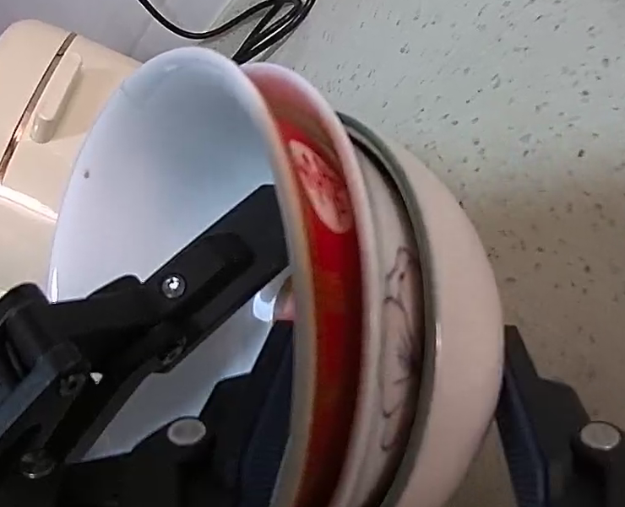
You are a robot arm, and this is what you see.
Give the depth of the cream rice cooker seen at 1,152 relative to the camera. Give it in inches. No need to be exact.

11 in

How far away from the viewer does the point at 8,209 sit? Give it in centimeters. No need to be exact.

28 cm

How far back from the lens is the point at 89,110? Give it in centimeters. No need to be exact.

32 cm

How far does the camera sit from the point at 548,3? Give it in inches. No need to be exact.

6 in

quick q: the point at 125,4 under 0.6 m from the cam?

yes

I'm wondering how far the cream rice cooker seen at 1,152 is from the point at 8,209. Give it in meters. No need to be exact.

0.04 m

